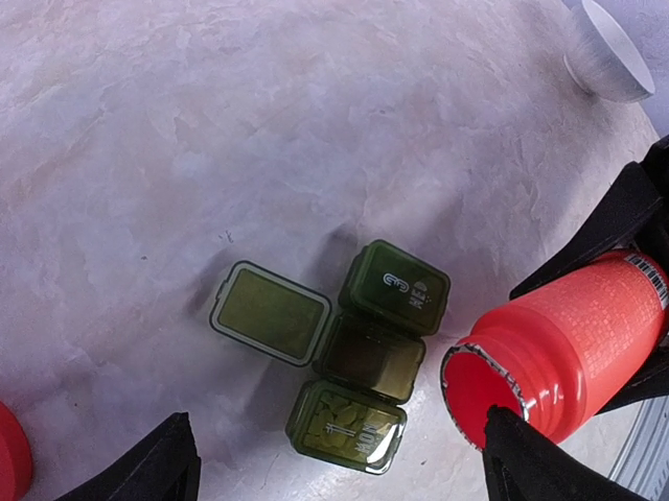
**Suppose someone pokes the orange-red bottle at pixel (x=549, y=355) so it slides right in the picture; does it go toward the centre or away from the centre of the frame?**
Away from the centre.

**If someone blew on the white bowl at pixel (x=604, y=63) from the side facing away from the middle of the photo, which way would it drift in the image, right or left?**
Left.

